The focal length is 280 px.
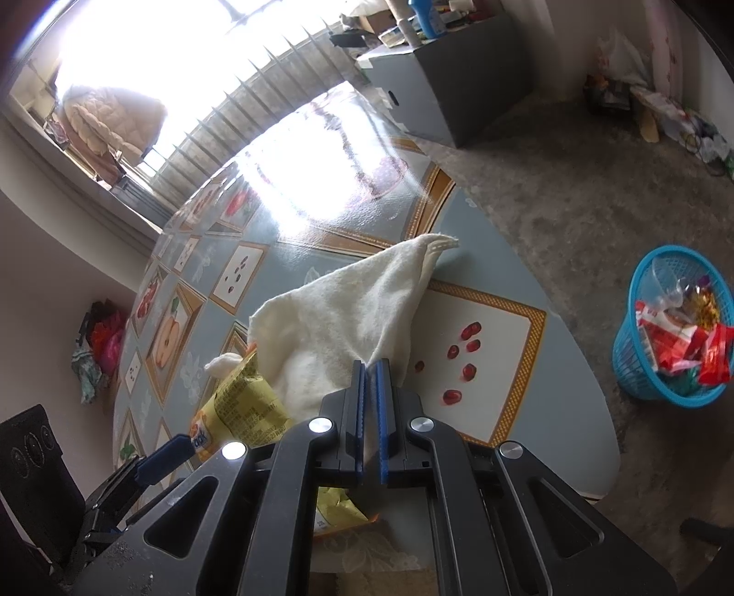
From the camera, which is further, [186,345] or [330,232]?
[186,345]

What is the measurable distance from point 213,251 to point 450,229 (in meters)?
0.277

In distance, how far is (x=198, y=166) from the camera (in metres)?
1.790

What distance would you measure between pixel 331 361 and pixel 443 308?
59 millimetres

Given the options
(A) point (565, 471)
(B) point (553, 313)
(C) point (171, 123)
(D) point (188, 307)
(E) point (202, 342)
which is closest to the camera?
(A) point (565, 471)

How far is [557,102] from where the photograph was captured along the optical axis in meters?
0.742

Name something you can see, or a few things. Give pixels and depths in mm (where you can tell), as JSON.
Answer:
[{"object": "blue basket", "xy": [633, 376]}, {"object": "grey cabinet", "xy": [441, 92], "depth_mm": 679}, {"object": "cloth", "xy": [349, 312], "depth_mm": 136}, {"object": "wrapper", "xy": [243, 404], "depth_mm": 111}]

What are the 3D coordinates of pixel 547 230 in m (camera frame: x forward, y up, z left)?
(0.589, 0.178, -0.429)

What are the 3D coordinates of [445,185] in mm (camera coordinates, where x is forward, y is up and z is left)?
(168, 76, -45)

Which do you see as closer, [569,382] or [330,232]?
[569,382]

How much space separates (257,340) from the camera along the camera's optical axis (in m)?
0.144

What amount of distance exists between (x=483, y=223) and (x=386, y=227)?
0.058 meters

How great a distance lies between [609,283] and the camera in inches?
18.27

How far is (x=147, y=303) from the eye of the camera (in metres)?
0.387

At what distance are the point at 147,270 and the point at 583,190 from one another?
44.40 inches

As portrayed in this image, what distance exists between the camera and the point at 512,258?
12.5 cm

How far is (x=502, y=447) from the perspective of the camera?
0.063m

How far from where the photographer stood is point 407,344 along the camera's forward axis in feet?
0.401
